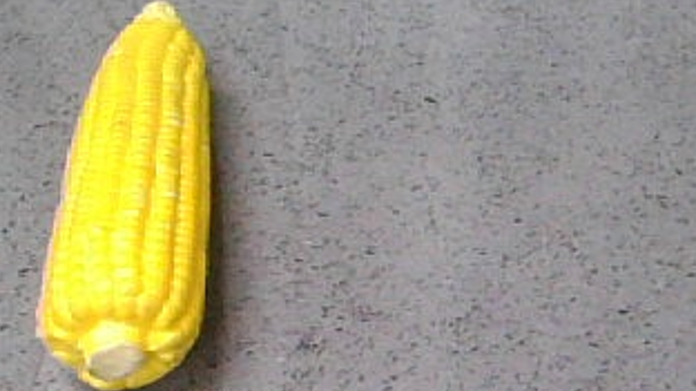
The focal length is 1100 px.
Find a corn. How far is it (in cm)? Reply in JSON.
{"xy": [121, 298], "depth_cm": 31.0}
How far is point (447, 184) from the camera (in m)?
0.408
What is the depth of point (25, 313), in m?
0.365
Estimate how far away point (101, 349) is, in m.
0.311
